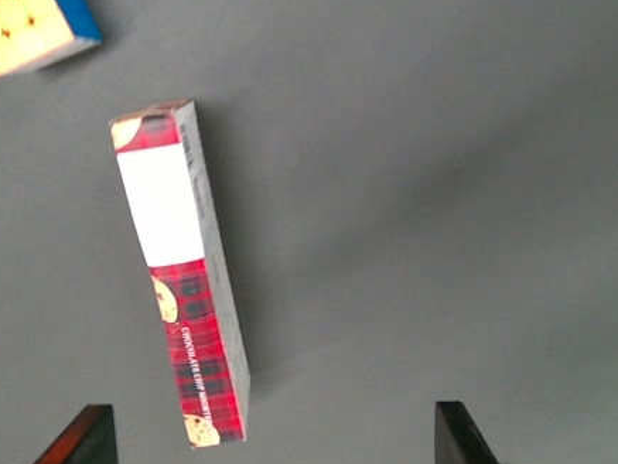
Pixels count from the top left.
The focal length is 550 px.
How far does the red cookie box located at (184, 268) lie from the point of view of this shot? 358 millimetres
The puzzle cube located at (20, 9) is how far from the camera? 329 millimetres
Going by depth from the camera, is the surface at (197, 360) the nearer one relative to the surface at (280, 345)? (yes/no) yes
How far off is the surface at (28, 0) from whoever took this picture? 327 millimetres
Does the surface at (301, 154) or the surface at (405, 379) sit farther from the camera? the surface at (405, 379)
